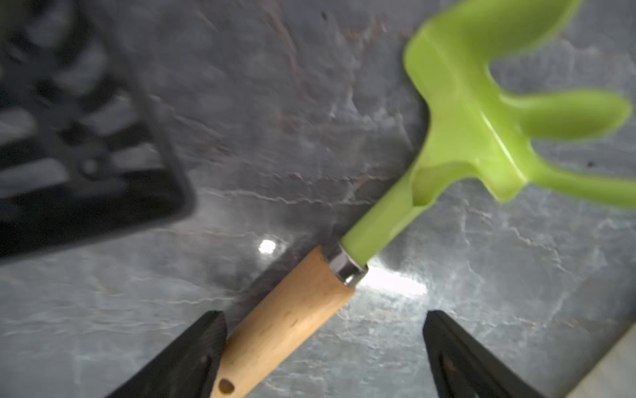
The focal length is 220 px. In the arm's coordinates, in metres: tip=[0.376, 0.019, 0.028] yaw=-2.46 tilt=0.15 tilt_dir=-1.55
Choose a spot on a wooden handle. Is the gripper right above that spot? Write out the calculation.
Wooden handle: at (286, 323)
Where the gripper would land: (320, 322)
Offset right in the picture ≈ -0.014 m
Offset up in the picture ≈ 0.009 m
Picture right, in the arm's axes = (cos(yaw), sin(yaw)) = (cos(-2.46), sin(-2.46)) = (-0.777, -0.630)
Picture up, in the arm's axes = (-sin(yaw), cos(yaw)) = (0.630, -0.777)
Move = offset right × picture right + offset up × picture up = -0.014 × (-0.777, -0.630) + 0.009 × (0.630, -0.777) = (0.017, 0.002) m
Target = tip + move = (0.376, 0.019) + (0.017, 0.002) = (0.393, 0.021) m
Length of the move = √(0.017² + 0.002²) = 0.017 m
Lined up (within 0.02 m)? 0.017 < 0.02, so yes
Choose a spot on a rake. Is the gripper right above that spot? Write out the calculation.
Rake: at (378, 227)
Where the gripper would land: (320, 322)
Offset right in the picture ≈ 0.021 m
Offset up in the picture ≈ 0.042 m
Picture right, in the arm's axes = (cos(yaw), sin(yaw)) = (cos(-2.46), sin(-2.46)) = (-0.777, -0.630)
Picture up, in the arm's axes = (-sin(yaw), cos(yaw)) = (0.630, -0.777)
Move = offset right × picture right + offset up × picture up = 0.021 × (-0.777, -0.630) + 0.042 × (0.630, -0.777) = (0.010, -0.046) m
Target = tip + move = (0.376, 0.019) + (0.010, -0.046) = (0.386, -0.027) m
Length of the move = √(0.010² + (-0.046)²) = 0.047 m
Lined up (within 0.02 m)? 0.047 ≥ 0.02, so no
